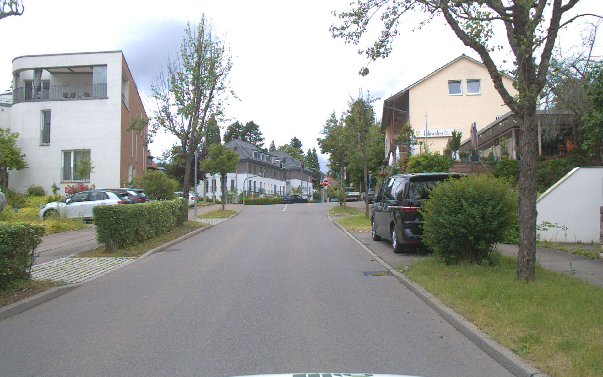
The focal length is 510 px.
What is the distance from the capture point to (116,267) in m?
10.7

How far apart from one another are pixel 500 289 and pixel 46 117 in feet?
131

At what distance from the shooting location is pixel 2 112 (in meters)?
40.8

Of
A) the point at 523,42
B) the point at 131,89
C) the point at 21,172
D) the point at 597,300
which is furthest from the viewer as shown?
the point at 131,89

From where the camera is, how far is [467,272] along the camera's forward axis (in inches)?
316

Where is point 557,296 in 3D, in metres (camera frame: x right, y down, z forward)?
(2.95, 1.24, 5.96)

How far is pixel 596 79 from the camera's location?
18.8 meters

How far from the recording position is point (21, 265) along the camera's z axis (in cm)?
799

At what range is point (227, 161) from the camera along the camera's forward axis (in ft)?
110

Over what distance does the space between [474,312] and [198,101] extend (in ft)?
60.5

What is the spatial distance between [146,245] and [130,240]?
0.88m

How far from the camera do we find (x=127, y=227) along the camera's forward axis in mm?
13612

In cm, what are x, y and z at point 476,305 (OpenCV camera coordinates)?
(206, 139, 614)

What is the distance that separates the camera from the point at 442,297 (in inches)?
272

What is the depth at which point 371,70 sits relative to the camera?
9.43 metres

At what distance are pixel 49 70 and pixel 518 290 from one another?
3995cm

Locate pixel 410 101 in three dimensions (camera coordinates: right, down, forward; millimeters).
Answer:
(8348, -6362, 40532)

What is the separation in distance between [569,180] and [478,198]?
23.7 feet

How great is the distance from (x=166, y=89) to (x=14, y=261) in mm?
14672

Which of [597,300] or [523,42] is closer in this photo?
[597,300]

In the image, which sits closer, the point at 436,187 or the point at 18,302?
the point at 18,302

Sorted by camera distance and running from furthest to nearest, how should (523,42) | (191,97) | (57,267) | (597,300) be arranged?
(191,97), (57,267), (523,42), (597,300)
